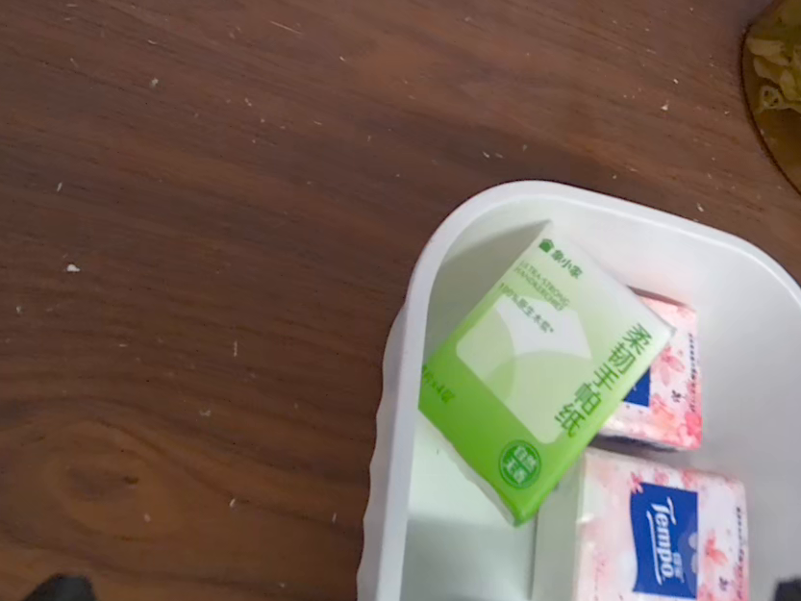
Physically, the green-and-white pocket tissue packet at pixel (x=559, y=340) is about 7.1 centimetres in length.
The real-world width of the green-and-white pocket tissue packet at pixel (x=559, y=340) is close to 5.0 centimetres.
